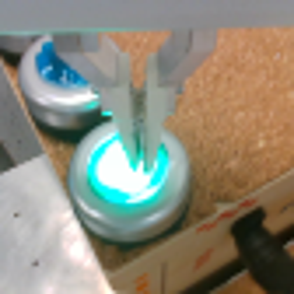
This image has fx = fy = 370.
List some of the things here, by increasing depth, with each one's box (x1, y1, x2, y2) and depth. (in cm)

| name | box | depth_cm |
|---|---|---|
| round silver push light | [66, 122, 189, 242] | 18.3 |
| round silver push light | [18, 35, 102, 130] | 21.4 |
| black handle | [231, 210, 294, 294] | 26.2 |
| silver metal plate | [0, 154, 112, 294] | 64.5 |
| silver metal plate | [0, 63, 42, 164] | 142.0 |

